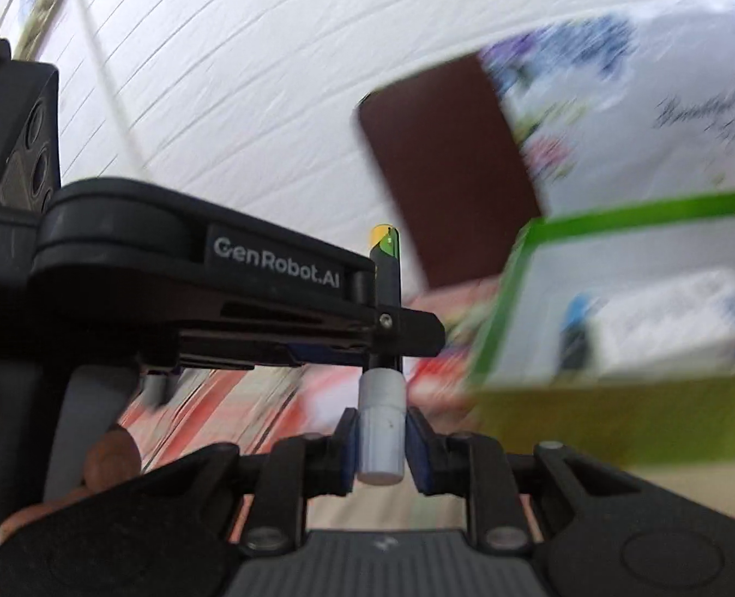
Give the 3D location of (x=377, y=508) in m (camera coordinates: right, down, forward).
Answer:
(0.005, 0.132, 0.232)

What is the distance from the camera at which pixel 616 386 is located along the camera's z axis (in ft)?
0.469

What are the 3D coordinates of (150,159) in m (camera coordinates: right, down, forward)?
(-0.353, -0.229, 0.564)

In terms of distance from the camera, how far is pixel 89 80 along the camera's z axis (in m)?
0.527

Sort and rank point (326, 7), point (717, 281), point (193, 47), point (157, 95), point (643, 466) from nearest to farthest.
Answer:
point (643, 466) → point (717, 281) → point (326, 7) → point (193, 47) → point (157, 95)

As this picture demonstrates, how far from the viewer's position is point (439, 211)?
44.9cm

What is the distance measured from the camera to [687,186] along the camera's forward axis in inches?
12.84

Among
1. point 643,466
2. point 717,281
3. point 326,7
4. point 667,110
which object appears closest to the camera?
point 643,466

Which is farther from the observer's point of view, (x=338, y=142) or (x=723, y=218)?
(x=338, y=142)

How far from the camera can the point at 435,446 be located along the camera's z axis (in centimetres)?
9.9

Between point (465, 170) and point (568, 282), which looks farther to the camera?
point (465, 170)

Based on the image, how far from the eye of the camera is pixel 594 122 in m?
0.340

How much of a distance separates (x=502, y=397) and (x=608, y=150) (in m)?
0.322

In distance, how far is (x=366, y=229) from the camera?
50.7 cm

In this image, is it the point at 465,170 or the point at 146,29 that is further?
the point at 146,29

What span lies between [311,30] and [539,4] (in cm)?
26.3

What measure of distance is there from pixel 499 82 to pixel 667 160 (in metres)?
0.198

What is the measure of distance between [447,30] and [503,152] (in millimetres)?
153

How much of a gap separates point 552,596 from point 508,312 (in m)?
0.220

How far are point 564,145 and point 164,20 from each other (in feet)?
1.893

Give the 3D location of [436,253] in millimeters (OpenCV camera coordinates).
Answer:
(81, -54, 472)

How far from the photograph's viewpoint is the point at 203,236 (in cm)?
6.4

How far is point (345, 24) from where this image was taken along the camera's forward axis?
1.298 feet
